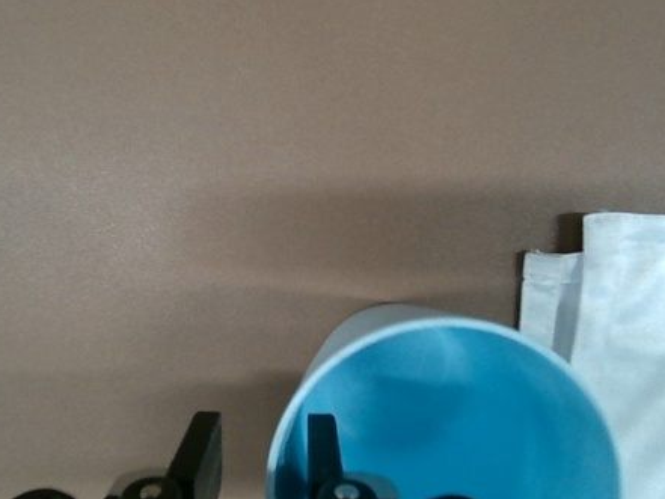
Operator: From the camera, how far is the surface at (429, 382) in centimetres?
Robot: 20.7
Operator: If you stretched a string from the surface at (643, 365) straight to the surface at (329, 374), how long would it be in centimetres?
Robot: 10.9
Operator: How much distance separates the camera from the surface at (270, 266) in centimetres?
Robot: 20.5
